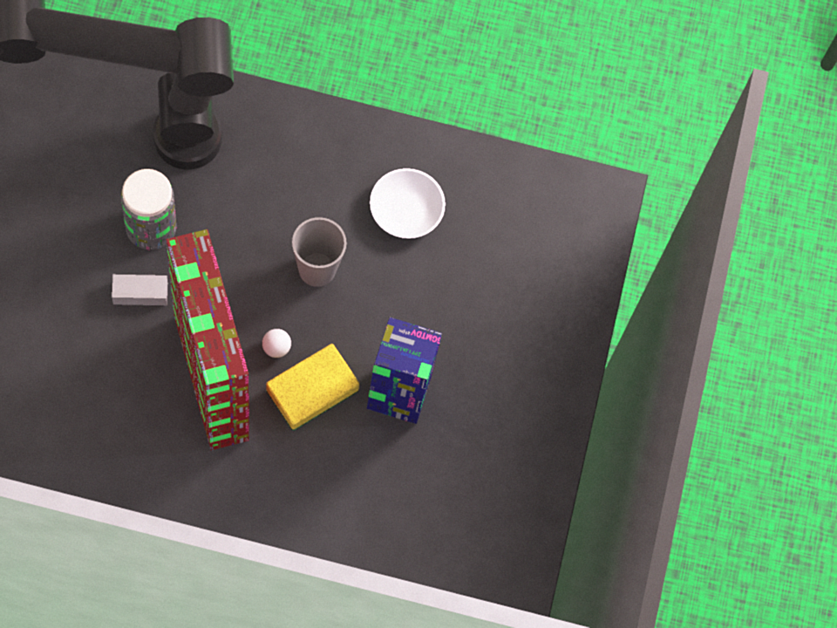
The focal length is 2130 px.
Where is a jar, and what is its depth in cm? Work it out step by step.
Location: (148, 209)
Opposite edges: (123, 211), (174, 207)
Apparent size = √((174 − 123)² + (211 − 207)²) = 51 px
Real size ≈ 7.0 cm
Depth = focal length × real size ÷ apparent size = 2130 × 7.0 ÷ 51 = 292.4 cm
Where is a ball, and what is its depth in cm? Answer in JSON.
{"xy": [276, 343], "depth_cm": 295.2}
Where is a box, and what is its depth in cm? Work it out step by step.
Location: (403, 370)
Opposite edges: (375, 362), (429, 378)
Apparent size = √((429 − 375)² + (378 − 362)²) = 56 px
Real size ≈ 7.4 cm
Depth = focal length × real size ÷ apparent size = 2130 × 7.4 ÷ 56 = 281.5 cm
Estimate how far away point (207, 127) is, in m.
2.959
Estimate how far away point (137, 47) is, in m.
2.843
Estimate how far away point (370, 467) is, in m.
2.942
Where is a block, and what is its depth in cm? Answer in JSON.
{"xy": [139, 290], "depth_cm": 297.4}
